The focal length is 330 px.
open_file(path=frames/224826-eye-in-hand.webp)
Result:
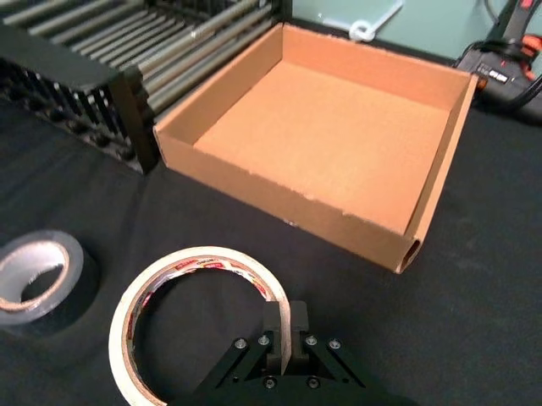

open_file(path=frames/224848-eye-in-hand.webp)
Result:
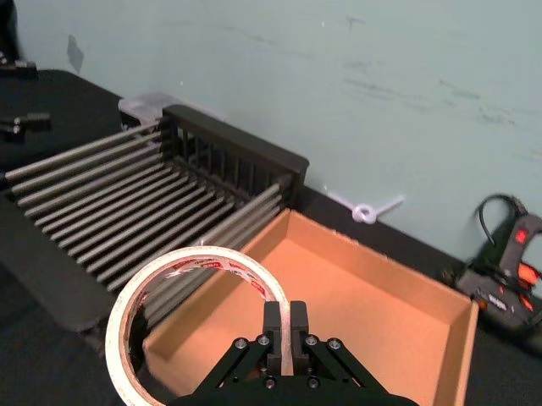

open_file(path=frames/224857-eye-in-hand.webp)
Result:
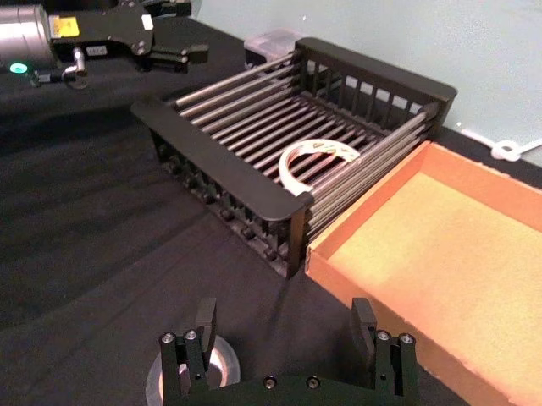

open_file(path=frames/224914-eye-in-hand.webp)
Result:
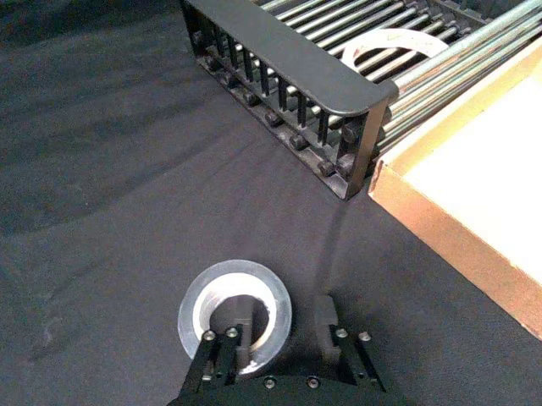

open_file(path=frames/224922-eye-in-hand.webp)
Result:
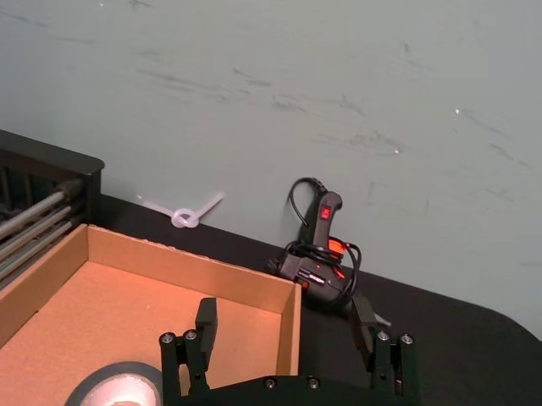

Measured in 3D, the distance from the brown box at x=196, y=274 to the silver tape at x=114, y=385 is 0.112 m.
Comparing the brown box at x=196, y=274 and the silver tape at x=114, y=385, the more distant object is the brown box.
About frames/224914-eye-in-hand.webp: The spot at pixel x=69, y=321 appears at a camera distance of 0.199 m.
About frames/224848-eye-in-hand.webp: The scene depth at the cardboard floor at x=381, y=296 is 0.334 m.
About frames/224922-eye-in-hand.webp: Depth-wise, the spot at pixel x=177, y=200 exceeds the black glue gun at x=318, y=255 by 0.078 m.
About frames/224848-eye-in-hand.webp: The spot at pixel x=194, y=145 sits 0.468 m from the camera.
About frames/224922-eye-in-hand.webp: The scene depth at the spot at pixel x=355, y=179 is 0.346 m.
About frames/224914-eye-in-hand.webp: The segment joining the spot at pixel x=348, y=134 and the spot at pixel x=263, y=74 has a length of 0.105 m.
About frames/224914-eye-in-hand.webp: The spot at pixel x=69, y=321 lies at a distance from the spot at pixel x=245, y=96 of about 0.209 m.
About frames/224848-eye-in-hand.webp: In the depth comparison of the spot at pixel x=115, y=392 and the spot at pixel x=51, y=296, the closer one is the spot at pixel x=51, y=296.
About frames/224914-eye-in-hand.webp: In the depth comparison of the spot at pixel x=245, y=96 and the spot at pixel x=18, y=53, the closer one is the spot at pixel x=245, y=96.
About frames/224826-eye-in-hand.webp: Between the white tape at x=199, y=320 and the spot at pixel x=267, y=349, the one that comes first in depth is the spot at pixel x=267, y=349.
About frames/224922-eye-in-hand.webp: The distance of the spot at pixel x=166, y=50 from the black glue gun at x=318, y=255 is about 0.246 m.
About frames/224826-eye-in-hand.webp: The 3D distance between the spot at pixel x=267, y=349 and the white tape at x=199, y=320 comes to 0.063 m.
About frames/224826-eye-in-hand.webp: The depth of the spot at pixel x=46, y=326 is 0.184 m.
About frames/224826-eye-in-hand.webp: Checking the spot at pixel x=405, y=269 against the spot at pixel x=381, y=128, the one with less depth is the spot at pixel x=405, y=269.
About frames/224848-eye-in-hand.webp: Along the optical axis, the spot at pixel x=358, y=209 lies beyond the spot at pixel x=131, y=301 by 0.246 m.
